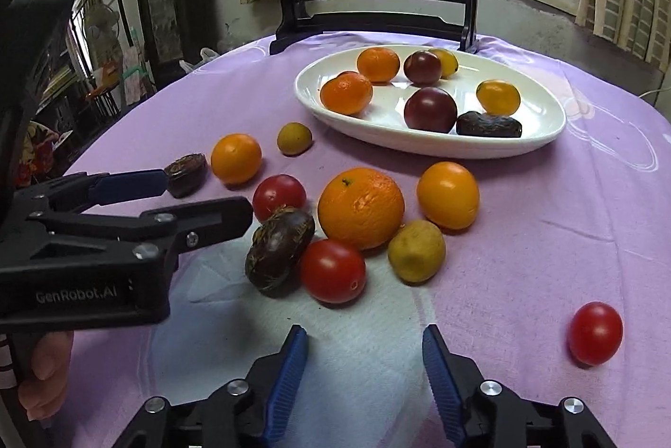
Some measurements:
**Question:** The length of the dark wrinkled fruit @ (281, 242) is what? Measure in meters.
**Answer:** Somewhere around 0.040 m.

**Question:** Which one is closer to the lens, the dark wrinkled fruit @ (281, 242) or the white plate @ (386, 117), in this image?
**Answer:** Going with the dark wrinkled fruit.

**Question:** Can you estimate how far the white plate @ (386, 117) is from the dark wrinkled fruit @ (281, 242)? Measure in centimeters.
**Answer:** Around 16.4 cm.

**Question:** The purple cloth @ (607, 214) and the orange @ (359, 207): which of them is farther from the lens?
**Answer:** The purple cloth sits farther back.

